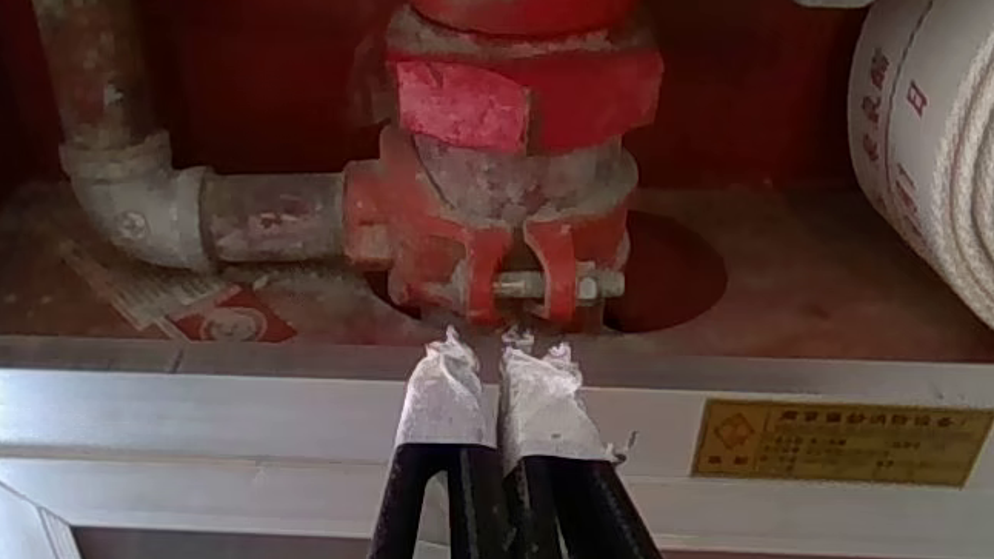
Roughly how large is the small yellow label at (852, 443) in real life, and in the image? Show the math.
Actual size ≈ 9.3 cm
Opposite edges: (700, 436), (980, 449)
Size in the image = √((980 − 700)² + (449 − 436)²) = 280 px
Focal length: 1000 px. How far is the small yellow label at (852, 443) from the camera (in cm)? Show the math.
Distance = focal length × actual size / size in the image = 1000 × 9.3 / 280 = 33.2 cm
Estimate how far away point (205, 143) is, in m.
0.47
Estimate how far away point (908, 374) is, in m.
0.33
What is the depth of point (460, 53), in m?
0.31
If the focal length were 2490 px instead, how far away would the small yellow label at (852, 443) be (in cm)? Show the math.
Distance = focal length × actual size / size in the image = 2490 × 9.3 / 280 = 82.7 cm
